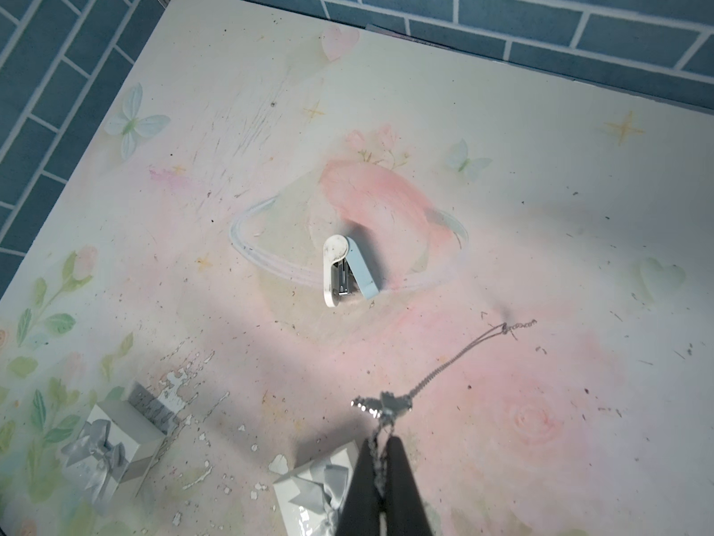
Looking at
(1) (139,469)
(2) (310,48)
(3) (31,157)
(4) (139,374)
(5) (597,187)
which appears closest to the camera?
(5) (597,187)

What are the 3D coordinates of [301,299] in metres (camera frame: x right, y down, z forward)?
(-0.059, 0.033, 0.333)

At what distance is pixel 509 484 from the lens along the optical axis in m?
0.243

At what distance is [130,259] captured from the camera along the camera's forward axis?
1.360 ft

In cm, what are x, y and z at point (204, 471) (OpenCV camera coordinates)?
(-15.9, 19.9, 32.0)

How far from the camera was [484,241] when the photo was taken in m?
0.293

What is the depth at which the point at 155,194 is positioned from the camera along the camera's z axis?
0.428 meters

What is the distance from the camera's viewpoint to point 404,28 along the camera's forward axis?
0.384 metres

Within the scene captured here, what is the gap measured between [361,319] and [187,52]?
1.519 ft

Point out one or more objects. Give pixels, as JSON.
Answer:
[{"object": "necklace", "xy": [442, 369]}]

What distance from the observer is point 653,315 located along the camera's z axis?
24.2 centimetres

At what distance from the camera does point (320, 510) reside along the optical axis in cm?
24.3

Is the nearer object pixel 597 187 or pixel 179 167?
pixel 597 187

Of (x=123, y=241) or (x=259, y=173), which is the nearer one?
(x=259, y=173)

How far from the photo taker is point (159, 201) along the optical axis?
42.4cm

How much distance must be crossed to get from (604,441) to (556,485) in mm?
52

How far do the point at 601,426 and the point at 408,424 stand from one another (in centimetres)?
16.2

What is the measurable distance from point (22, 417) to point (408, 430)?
1.620 feet
